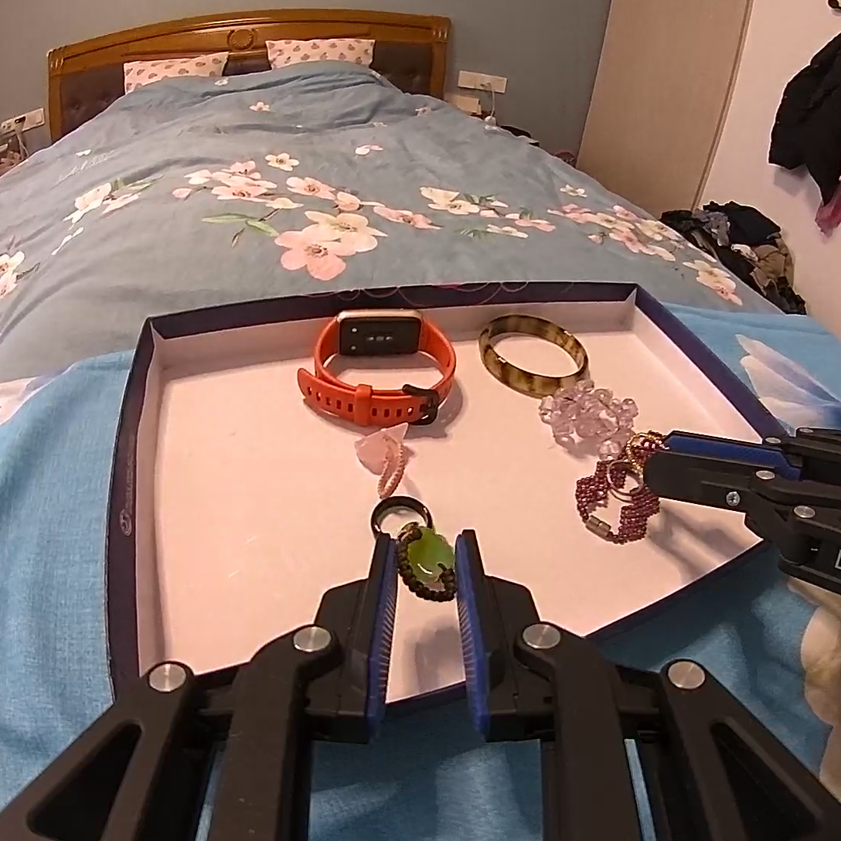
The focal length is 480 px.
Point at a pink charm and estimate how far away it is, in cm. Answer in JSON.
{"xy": [380, 452], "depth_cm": 18.7}
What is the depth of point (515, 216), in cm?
71.1
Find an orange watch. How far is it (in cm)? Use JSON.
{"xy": [355, 333], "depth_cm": 22.6}
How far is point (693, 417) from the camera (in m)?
0.243
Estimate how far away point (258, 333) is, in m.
0.221
